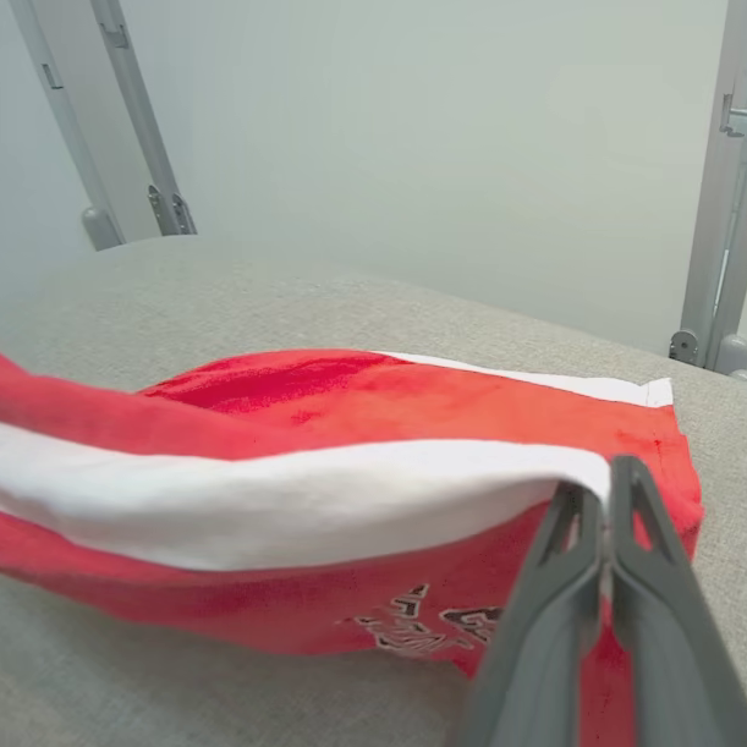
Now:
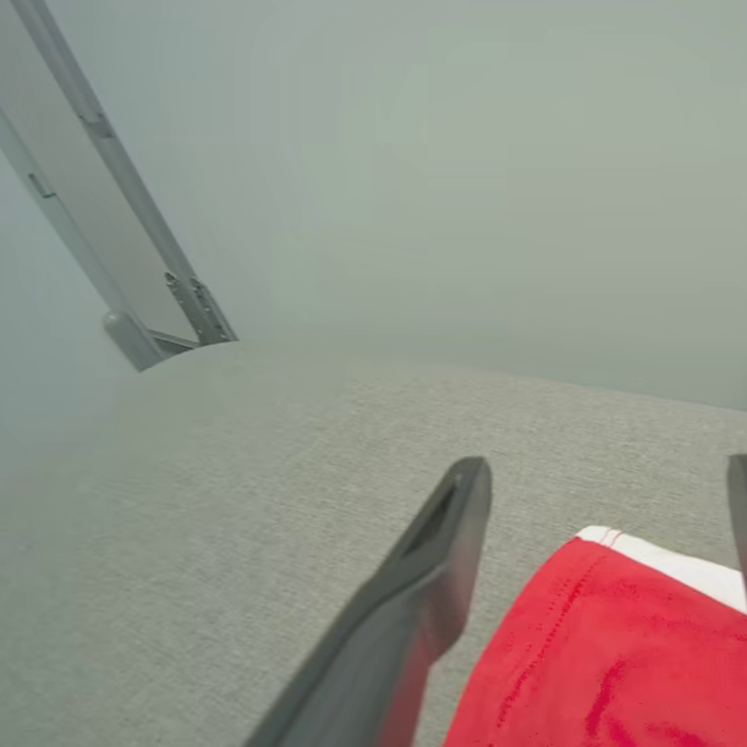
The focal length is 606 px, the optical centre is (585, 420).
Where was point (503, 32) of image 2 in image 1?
[497, 20]
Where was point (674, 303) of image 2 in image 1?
[605, 279]
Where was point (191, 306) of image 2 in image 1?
[167, 220]
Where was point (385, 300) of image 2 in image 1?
[355, 241]
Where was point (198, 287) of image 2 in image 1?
[178, 204]
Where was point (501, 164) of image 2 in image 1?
[479, 132]
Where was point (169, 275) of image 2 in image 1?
[152, 188]
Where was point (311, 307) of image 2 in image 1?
[284, 238]
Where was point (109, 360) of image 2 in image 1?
[79, 252]
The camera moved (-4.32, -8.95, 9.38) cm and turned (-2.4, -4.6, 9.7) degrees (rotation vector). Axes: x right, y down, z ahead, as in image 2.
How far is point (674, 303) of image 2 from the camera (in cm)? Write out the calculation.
Match in image 1: (605, 279)
Lens distortion: small
Without the rotation = (605, 279) rotated by (2.4, 4.6, -9.7) degrees = (628, 246)
Shift in y = 246 − 303 = -57 px
Pixels from centre = 246 − 420 = -174 px
Depth = (focal length × move down − pixels from centre × move ahead) ÷ shift = (606 × (-8.95) − (-174) × 9.38) ÷ (-57) = (-5423.7 − (-1632.12)) ÷ (-57) = -3791.58 ÷ (-57) = 66.5 cm
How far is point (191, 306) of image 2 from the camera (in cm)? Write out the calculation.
Match in image 1: (167, 220)
Lens distortion: too large to triangulate
Depth ≈ 104.8 cm
